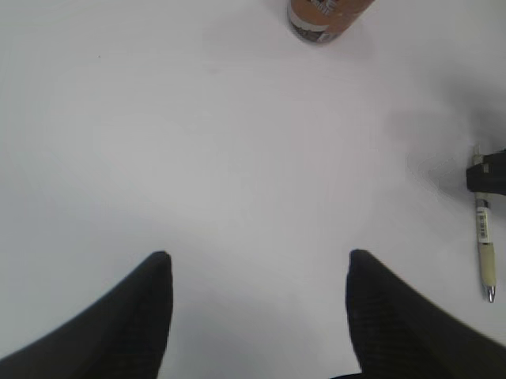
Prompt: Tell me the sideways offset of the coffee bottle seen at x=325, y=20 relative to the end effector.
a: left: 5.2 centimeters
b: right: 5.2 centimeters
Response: b

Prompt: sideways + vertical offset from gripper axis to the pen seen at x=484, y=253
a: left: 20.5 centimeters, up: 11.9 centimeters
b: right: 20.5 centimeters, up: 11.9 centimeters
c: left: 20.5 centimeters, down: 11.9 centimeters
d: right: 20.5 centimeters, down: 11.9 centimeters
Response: d

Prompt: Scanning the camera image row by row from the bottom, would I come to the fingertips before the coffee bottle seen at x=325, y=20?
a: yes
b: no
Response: a

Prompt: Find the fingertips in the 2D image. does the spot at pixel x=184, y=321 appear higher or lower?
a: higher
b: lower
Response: b

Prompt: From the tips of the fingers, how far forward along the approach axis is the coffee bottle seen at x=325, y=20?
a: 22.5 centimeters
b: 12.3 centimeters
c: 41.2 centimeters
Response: a

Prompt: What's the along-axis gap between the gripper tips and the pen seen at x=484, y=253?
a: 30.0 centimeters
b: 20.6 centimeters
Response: b

